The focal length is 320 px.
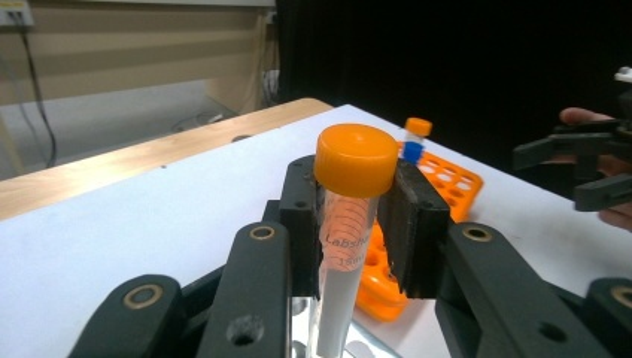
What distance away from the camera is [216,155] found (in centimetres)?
44.2

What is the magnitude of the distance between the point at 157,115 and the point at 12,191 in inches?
68.08

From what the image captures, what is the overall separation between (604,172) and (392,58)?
3.305 ft

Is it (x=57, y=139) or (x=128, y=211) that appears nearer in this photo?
(x=128, y=211)

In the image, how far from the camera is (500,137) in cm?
103.7

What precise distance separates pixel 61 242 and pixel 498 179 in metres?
0.551

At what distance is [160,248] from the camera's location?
299mm

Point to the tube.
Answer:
(355, 158)

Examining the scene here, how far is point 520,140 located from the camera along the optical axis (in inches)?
39.21

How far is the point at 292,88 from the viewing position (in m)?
1.511

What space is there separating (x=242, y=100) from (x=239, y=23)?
18.05 inches

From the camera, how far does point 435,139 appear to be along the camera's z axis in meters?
1.192

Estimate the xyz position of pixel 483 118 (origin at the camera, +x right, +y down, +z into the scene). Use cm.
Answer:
(55.0, -19.8, 105.6)

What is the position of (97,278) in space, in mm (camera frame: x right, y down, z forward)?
(-180, 82, 264)

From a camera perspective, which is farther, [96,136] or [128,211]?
[96,136]

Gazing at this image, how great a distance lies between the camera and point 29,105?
1.228 metres

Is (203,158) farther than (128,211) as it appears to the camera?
Yes

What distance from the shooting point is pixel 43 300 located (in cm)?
24.3
